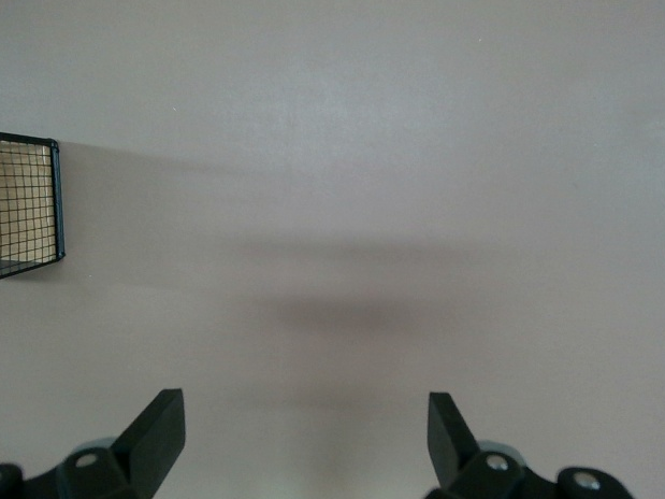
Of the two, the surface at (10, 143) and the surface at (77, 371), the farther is the surface at (77, 371).
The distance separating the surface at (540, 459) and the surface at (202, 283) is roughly 22.0 in.
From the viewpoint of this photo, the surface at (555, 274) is 22.0 in away.
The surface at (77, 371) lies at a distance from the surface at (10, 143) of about 12.5 in.
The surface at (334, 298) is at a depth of 22.4 in.
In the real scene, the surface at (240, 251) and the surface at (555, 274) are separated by 16.9 in, point to point.
